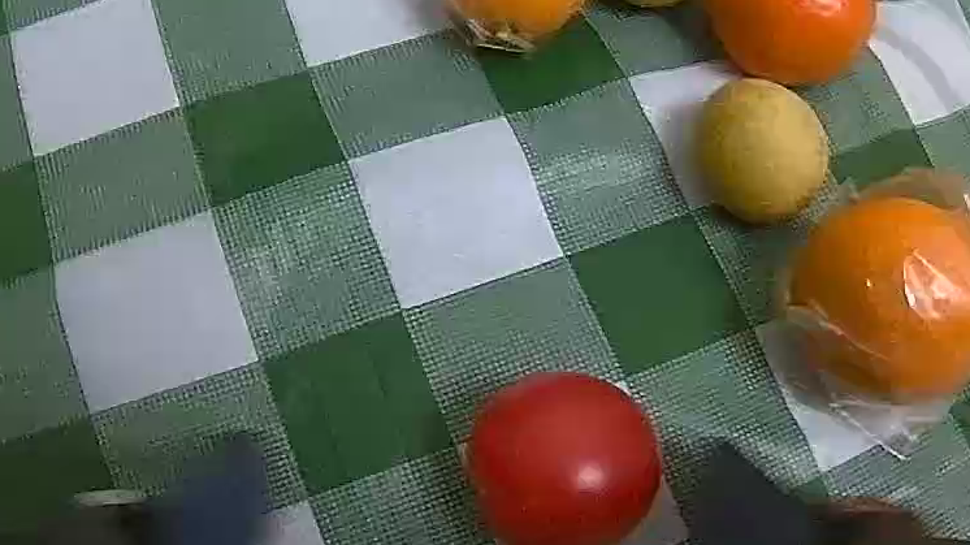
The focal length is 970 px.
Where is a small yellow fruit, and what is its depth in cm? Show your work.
Location: (758, 135)
Endpoints: (729, 84), (795, 214)
Size in pixels = √((795 - 729)² + (214 - 84)²) = 146 px
Actual size ≈ 2.8 cm
Depth = focal length × actual size / size in pixels = 970 × 2.8 / 146 = 18.6 cm
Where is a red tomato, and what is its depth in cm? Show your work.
Location: (563, 458)
Endpoints: (466, 465), (659, 465)
Size in pixels = 659 - 466 = 193 px
Actual size ≈ 3.1 cm
Depth = focal length × actual size / size in pixels = 970 × 3.1 / 193 = 15.6 cm
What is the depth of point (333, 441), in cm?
16.4
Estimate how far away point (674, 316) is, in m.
0.180
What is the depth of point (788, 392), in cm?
17.5
